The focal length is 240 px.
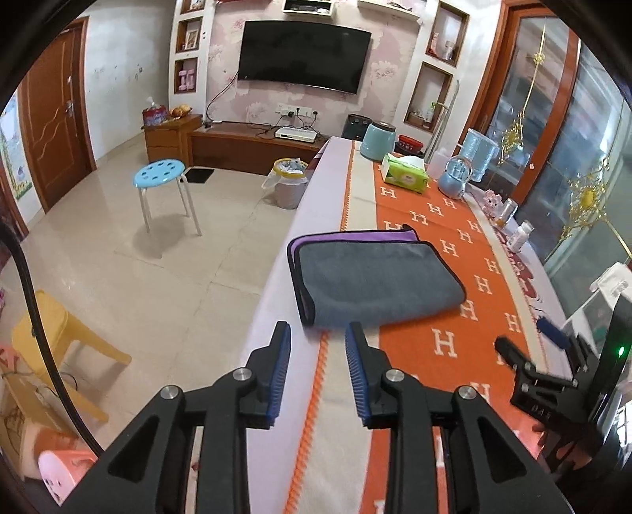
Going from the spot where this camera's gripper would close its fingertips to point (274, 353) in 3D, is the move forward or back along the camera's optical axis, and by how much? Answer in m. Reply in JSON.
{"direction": "back", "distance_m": 0.036}

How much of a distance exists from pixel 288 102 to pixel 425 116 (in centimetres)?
124.9

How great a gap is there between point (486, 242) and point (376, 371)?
71.4cm

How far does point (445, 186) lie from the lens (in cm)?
71.8

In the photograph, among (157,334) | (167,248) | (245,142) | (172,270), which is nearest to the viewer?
(157,334)

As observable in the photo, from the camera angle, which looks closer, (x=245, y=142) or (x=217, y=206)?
(x=217, y=206)

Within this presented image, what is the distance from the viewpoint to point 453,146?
161.8cm

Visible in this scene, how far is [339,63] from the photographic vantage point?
58.71 inches

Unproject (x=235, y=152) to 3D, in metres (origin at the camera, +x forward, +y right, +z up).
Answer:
(1.915, -0.703, 1.032)

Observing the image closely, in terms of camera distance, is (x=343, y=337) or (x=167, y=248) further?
(x=167, y=248)

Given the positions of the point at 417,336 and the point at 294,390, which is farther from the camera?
the point at 417,336

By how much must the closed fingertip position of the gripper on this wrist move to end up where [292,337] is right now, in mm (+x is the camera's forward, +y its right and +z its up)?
(179, -28, -56)

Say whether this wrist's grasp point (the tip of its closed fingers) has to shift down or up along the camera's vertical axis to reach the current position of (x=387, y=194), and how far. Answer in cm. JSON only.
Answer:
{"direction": "up", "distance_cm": 23.7}

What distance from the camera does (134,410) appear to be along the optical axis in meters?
0.70

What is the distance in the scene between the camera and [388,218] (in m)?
0.55

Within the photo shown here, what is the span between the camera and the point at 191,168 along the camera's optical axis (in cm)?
200.9

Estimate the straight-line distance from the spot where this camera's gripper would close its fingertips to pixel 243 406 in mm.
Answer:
66

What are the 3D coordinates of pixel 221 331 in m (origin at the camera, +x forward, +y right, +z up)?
(1.071, -0.445, -0.305)

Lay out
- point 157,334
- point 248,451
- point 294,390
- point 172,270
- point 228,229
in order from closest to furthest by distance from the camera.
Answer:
1. point 248,451
2. point 294,390
3. point 157,334
4. point 172,270
5. point 228,229

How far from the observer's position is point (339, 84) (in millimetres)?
1642

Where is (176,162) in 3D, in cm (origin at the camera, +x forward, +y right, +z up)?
(114.2, -79.3, 60.7)

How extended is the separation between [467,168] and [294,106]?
1.84m

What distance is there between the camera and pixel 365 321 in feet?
1.09

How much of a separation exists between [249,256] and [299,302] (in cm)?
114.0

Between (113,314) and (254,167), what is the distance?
65.10 inches

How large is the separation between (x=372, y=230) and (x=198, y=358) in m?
0.94

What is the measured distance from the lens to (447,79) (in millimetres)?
1389
